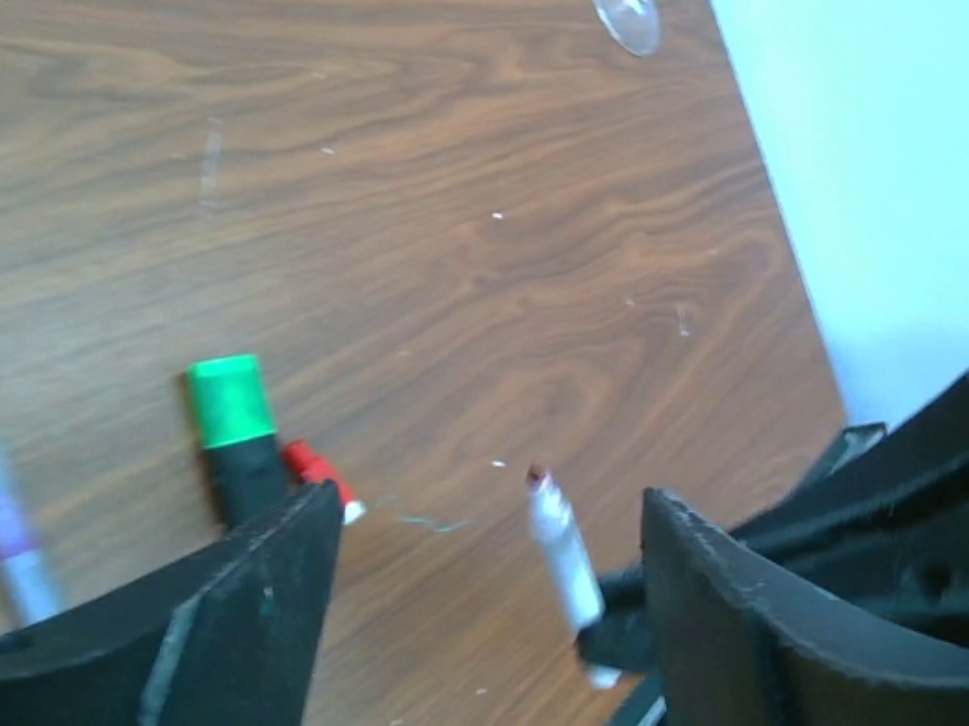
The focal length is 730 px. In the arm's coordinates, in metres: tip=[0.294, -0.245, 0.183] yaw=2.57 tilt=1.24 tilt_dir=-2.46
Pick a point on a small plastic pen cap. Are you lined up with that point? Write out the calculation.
Small plastic pen cap: pixel (232, 413)
Where the gripper would land if lowered vertically: (194, 539)
Offset right in the image ≈ 0.003 m
Offset up in the image ≈ 0.046 m
Image right, in the arm's axes = (cos(yaw), sin(yaw)) = (cos(2.57), sin(2.57)) = (-0.841, 0.541)
Image up, in the arm's axes = (-sin(yaw), cos(yaw)) = (-0.541, -0.841)
Move = offset right * image right + offset up * image up = 0.003 * (-0.841, 0.541) + 0.046 * (-0.541, -0.841) = (-0.027, -0.037) m
New position = tip + move = (0.294, -0.245) + (-0.027, -0.037) = (0.267, -0.282) m
Distance to move = sqrt((-0.027)^2 + (-0.037)^2) = 0.046 m
Lined up (within 0.02 m)? 0.046 >= 0.02, so no
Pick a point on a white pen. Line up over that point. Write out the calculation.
White pen: pixel (550, 515)
Where the gripper would land if lowered vertically: (194, 539)
Offset right in the image ≈ 0.014 m
Offset up in the image ≈ -0.002 m
Image right, in the arm's axes = (cos(yaw), sin(yaw)) = (cos(2.57), sin(2.57)) = (-0.841, 0.541)
Image up, in the arm's axes = (-sin(yaw), cos(yaw)) = (-0.541, -0.841)
Move = offset right * image right + offset up * image up = 0.014 * (-0.841, 0.541) + (-0.002) * (-0.541, -0.841) = (-0.011, 0.009) m
New position = tip + move = (0.294, -0.245) + (-0.011, 0.009) = (0.283, -0.236) m
Distance to move = sqrt((-0.011)^2 + 0.009^2) = 0.014 m
Already lined up (within 0.02 m)? 0.014 < 0.02, so yes
